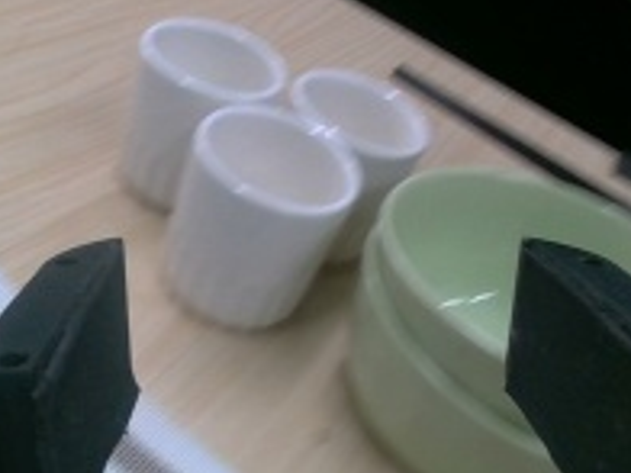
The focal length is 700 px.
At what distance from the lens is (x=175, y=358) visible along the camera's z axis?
0.258 meters

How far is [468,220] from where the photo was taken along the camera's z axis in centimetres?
28.4

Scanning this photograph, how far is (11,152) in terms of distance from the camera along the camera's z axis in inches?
12.09

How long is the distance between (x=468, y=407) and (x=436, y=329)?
0.080 ft

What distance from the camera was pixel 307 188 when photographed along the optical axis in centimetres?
28.2

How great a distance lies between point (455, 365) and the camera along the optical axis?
8.04 inches

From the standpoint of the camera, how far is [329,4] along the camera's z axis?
22.77 inches

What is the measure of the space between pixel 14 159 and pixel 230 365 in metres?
0.139

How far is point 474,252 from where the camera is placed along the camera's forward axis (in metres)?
0.290

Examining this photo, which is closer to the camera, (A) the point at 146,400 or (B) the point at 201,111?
(A) the point at 146,400

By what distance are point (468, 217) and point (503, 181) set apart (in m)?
0.020

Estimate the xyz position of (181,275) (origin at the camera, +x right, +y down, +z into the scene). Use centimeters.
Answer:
(-5.2, 1.5, 26.8)

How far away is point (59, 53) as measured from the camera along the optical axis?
38.1cm

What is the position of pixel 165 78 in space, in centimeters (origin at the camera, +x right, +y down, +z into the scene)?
(-6.0, -6.3, 27.4)

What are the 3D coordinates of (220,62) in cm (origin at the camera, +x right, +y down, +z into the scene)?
(-4.4, -8.0, 32.0)

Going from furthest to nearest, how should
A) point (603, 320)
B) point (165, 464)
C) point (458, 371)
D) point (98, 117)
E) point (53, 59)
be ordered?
1. point (53, 59)
2. point (98, 117)
3. point (165, 464)
4. point (458, 371)
5. point (603, 320)

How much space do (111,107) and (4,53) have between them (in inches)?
2.65

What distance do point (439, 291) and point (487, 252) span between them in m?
0.025

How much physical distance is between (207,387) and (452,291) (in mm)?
108

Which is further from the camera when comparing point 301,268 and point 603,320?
point 301,268

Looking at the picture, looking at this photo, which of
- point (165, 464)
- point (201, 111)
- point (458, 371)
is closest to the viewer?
point (458, 371)

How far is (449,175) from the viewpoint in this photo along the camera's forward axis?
0.273 m

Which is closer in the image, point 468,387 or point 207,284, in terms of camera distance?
point 468,387
